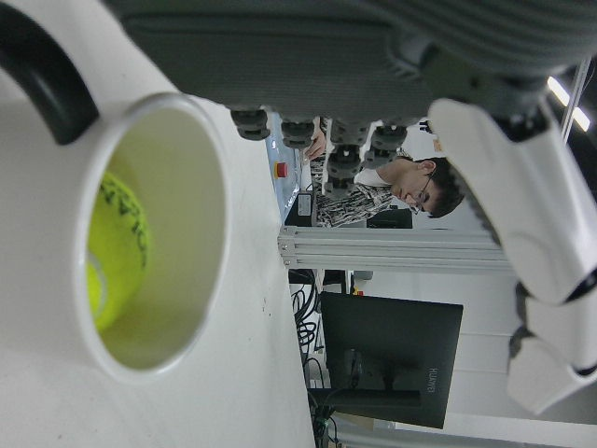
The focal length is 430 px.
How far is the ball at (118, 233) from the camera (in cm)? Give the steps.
Physical size ≈ 6.3 cm
Endpoints: (114, 322), (121, 182)
Size in the image = √((121 - 114)² + (322 - 182)²) = 140 px
Distance from the camera = focal length × physical size / size in the image = 430 × 6.3 / 140 = 19.4 cm
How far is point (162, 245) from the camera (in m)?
0.216
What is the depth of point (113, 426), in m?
0.276
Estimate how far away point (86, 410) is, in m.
0.251
